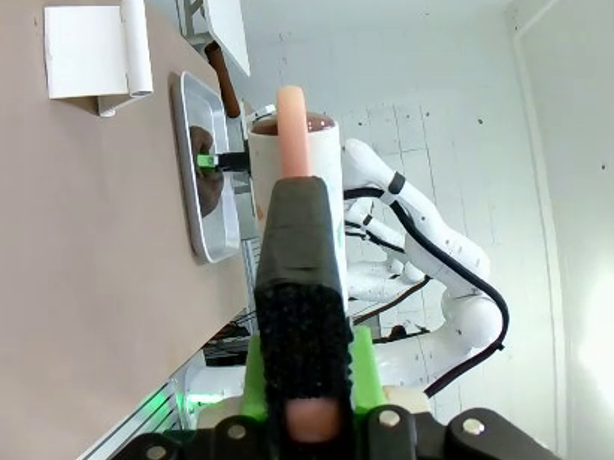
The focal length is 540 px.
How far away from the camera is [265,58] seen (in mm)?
3915

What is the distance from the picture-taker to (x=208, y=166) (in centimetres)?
102.6

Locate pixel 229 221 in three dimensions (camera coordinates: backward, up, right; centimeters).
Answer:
(-121.2, 1.9, -17.6)

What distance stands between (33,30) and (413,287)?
1.943 meters

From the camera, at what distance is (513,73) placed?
148.70 inches

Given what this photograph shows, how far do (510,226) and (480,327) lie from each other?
9.736 feet

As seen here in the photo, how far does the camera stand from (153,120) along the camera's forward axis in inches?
31.59

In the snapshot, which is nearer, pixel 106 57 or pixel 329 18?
pixel 106 57

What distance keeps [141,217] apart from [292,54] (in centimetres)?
344.6

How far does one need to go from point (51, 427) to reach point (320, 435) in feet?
1.324

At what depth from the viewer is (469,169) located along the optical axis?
149.26 inches

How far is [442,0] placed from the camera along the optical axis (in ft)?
11.558

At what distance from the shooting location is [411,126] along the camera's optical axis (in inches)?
150.71

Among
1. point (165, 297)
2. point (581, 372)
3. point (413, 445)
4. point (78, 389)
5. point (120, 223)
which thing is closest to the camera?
point (413, 445)

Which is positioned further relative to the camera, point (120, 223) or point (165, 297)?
point (165, 297)

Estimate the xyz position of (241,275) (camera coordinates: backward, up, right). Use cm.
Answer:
(-127.8, -10.9, -15.7)

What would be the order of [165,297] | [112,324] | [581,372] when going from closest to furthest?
[112,324], [165,297], [581,372]

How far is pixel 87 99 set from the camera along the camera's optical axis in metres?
0.584

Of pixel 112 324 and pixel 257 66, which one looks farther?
pixel 257 66

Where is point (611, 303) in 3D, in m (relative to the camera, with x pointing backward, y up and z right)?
(-2.840, -0.440, 1.812)

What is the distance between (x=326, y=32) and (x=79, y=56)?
11.940 feet

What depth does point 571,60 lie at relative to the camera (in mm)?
2941

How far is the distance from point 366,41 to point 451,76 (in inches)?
27.19
